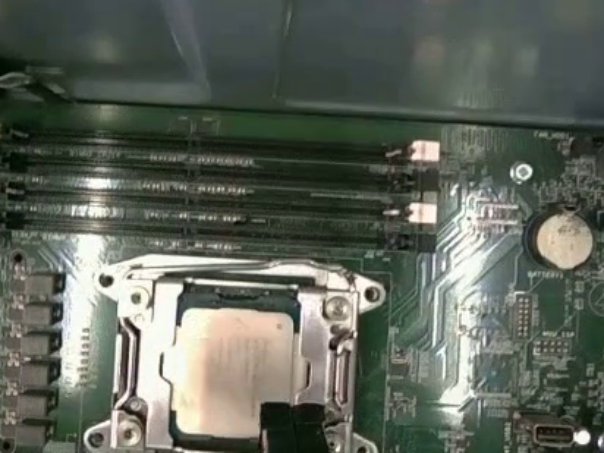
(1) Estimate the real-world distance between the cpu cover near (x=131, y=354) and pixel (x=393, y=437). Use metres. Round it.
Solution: 0.10m
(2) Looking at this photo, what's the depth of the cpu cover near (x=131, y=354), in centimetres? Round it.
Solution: 20cm
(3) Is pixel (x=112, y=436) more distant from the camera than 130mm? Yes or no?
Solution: yes
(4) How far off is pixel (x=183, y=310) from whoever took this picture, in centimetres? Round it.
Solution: 20cm
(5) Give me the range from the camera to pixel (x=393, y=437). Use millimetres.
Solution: 210mm
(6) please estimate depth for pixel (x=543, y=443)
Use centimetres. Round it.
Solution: 20cm
